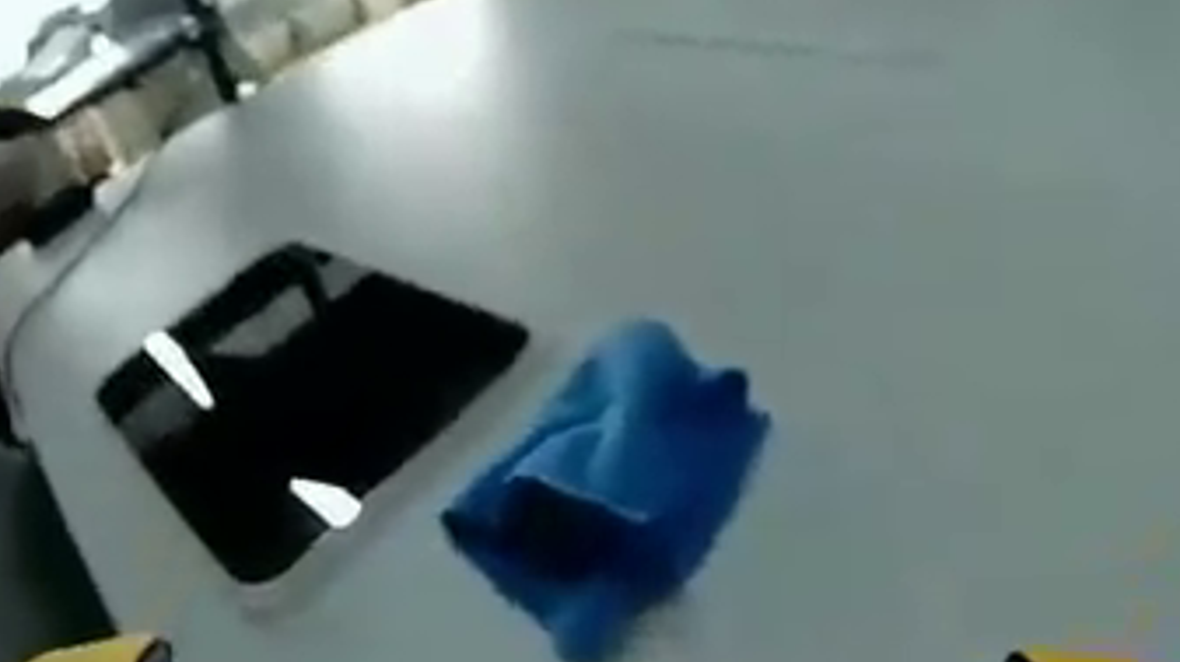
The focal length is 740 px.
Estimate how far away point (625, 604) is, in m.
0.205
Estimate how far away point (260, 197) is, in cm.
54.1
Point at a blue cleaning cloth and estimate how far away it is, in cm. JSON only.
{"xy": [597, 516], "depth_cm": 19.8}
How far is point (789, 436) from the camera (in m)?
0.243
